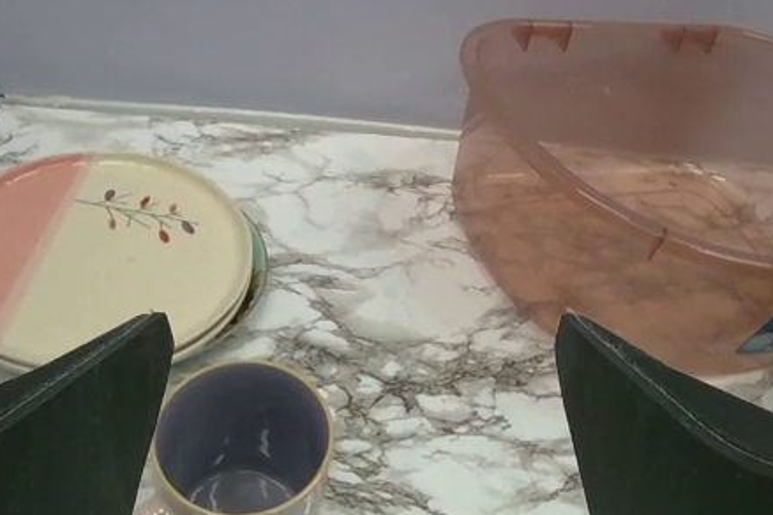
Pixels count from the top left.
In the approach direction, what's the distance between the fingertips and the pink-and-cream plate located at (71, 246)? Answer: Approximately 23.4 cm.
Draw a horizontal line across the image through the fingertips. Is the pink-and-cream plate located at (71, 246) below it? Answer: No.
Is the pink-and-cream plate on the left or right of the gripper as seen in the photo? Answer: Left.
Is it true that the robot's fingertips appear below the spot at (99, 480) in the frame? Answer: No.
